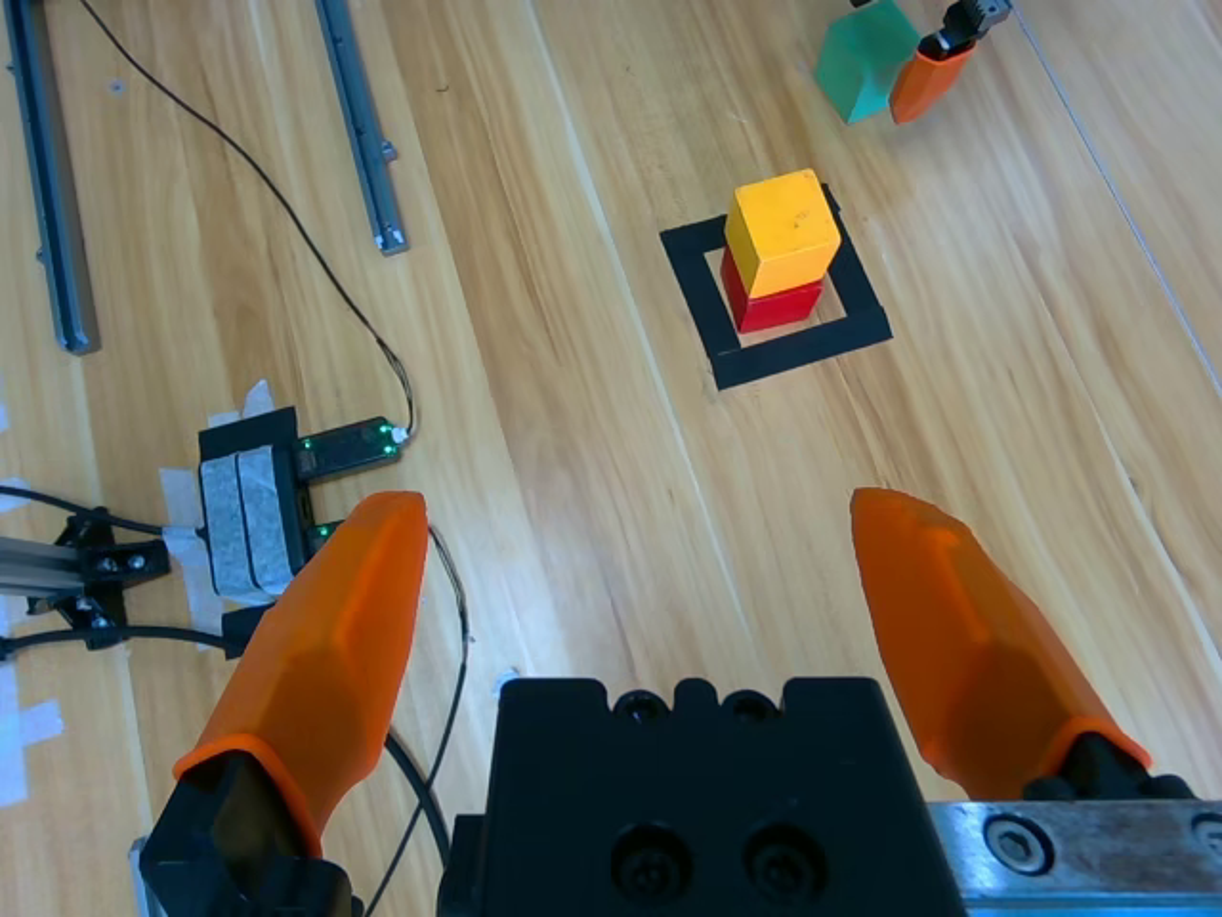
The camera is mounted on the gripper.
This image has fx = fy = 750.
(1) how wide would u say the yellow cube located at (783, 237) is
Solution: 5.1 cm or so.
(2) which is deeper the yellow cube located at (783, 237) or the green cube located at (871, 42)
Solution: The green cube is further away.
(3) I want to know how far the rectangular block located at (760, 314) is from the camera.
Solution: The depth is 39.7 cm.
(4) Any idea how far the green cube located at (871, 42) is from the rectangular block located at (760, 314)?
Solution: roughly 16.6 cm
